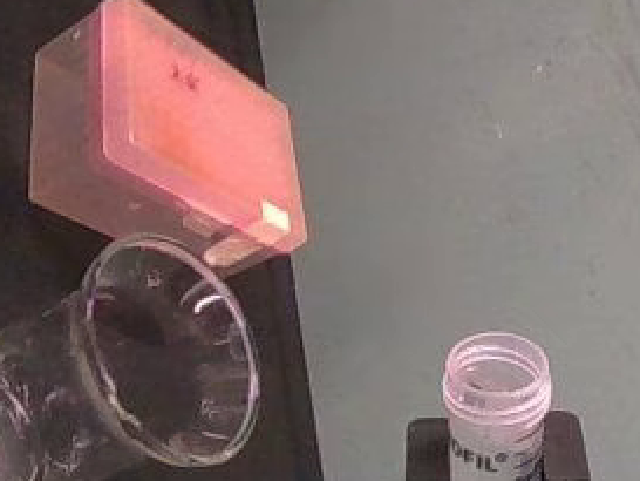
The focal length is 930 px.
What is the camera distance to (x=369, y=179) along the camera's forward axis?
959 mm

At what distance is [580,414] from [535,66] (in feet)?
1.092

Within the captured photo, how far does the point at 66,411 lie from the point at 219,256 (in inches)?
10.49

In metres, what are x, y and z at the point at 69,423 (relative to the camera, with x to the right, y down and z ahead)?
(-0.043, 0.031, 0.172)

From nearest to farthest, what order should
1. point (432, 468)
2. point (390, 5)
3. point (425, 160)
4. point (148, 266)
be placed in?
point (432, 468)
point (148, 266)
point (425, 160)
point (390, 5)

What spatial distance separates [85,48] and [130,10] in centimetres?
2.4

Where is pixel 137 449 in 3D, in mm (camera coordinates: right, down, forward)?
(-30, 35, 167)

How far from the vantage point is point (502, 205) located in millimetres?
857

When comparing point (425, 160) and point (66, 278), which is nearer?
point (66, 278)

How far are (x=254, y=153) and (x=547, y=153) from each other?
1.572ft

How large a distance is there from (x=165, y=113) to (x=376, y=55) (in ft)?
2.114

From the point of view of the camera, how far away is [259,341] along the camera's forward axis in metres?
0.476

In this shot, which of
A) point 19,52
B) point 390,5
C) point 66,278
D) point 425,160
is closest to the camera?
point 66,278

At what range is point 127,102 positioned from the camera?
0.372 m

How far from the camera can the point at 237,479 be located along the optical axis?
0.423m

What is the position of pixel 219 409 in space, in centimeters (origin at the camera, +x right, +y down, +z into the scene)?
(-1.9, 3.2, 19.0)

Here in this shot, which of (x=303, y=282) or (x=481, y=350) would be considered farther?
(x=303, y=282)

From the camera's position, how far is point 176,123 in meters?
0.390

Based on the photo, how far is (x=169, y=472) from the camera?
1.289 feet

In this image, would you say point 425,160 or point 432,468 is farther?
point 425,160

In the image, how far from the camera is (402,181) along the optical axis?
0.933m

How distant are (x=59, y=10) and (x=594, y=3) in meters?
0.579

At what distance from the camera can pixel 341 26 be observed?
3.428 feet
